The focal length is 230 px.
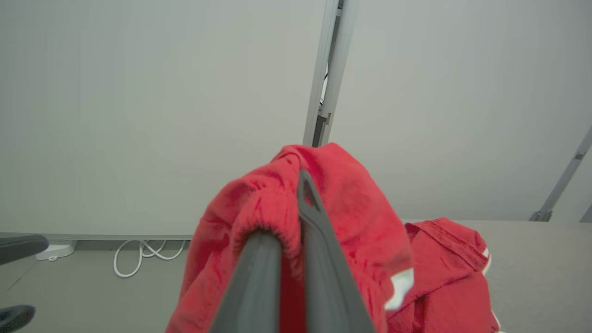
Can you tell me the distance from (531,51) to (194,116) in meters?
1.01

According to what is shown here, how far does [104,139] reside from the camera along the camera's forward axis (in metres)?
0.55

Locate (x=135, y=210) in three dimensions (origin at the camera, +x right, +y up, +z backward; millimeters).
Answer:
(-460, -132, -646)

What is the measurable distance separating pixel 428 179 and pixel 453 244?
2.069ft

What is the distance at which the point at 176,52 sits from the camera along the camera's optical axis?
0.51m

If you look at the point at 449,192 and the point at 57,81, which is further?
the point at 449,192

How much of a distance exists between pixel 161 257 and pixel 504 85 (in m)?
1.22

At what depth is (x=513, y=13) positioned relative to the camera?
0.59 m

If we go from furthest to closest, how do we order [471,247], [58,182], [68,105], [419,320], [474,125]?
[474,125], [58,182], [68,105], [471,247], [419,320]

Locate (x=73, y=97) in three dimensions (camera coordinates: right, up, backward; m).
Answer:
(-0.510, 0.155, -0.502)

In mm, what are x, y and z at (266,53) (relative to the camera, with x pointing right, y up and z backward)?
(-66, 267, -542)

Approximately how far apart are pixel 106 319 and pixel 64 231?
30.1cm

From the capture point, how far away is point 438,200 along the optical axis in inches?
33.41

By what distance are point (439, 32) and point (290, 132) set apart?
1.567ft

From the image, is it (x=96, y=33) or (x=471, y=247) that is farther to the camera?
(x=96, y=33)

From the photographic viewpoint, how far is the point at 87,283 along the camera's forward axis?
59.3 centimetres

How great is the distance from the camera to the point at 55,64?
0.47m

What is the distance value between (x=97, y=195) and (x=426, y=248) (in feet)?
2.54

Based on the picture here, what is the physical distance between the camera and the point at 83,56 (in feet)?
1.56

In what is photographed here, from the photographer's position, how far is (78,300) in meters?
0.55

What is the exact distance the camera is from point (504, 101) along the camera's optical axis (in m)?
0.71

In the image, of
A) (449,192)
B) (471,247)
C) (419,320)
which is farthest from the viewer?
(449,192)

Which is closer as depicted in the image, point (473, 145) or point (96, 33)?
point (96, 33)
